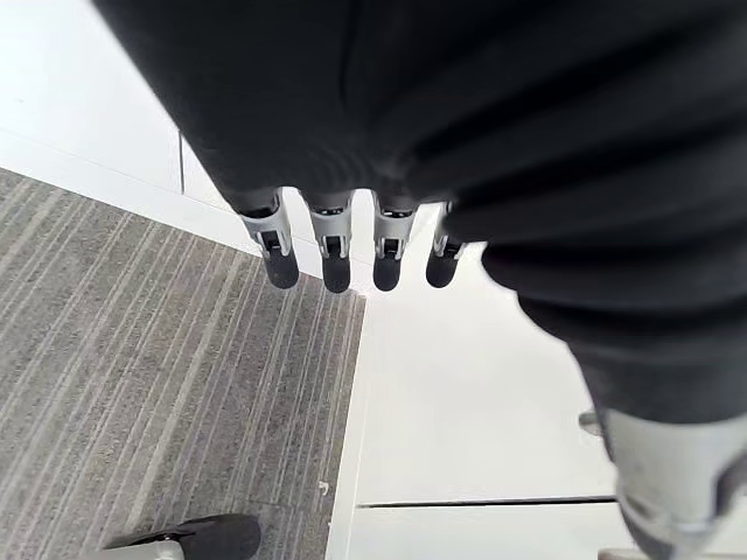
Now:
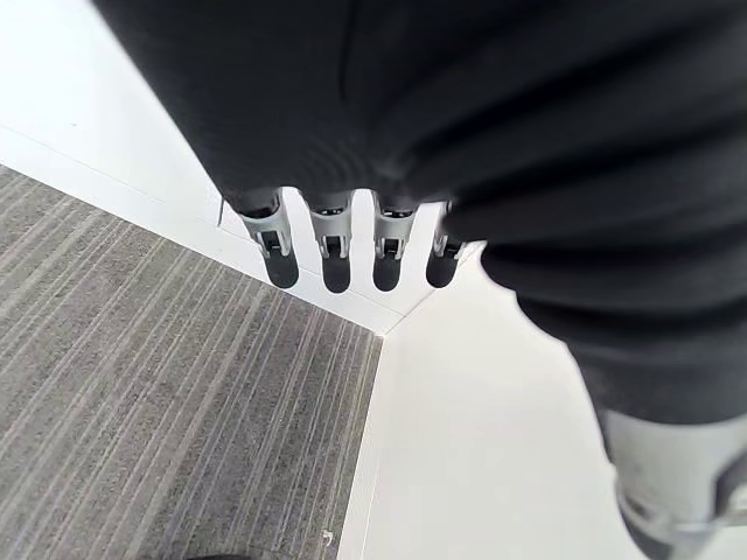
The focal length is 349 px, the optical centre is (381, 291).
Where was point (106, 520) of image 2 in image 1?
[106, 489]
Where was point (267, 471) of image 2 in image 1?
[260, 433]
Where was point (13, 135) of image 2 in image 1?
out of view
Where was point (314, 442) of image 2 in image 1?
[304, 402]
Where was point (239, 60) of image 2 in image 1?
on the gripper
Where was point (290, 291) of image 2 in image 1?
hidden
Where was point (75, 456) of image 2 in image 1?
[67, 433]
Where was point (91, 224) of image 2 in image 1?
[54, 204]
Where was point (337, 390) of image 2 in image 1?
[324, 351]
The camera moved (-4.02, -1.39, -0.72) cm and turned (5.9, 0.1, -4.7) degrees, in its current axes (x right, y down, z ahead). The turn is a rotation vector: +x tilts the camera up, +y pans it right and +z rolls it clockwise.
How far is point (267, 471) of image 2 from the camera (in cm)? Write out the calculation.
In image 1: (260, 433)
Lens distortion: small
With the camera's turn undone = (260, 433) rotated by (-5.9, -0.1, 4.7) degrees = (240, 466)
Shift in x = 240 − 267 = -27 px
Pixels from centre = 240 − 381 = -141 px
Depth = (focal length × move right − pixels from centre × move ahead) / shift = (349 × (-4.02) − (-141) × (-0.72)) / (-27) = (-1402.98 − 101.52) / (-27) = -1504.5 / (-27) = 55.7 cm
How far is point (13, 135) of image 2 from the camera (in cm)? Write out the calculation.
In image 1: out of view, so can't triangulate
Estimated depth ≈ 55.5 cm
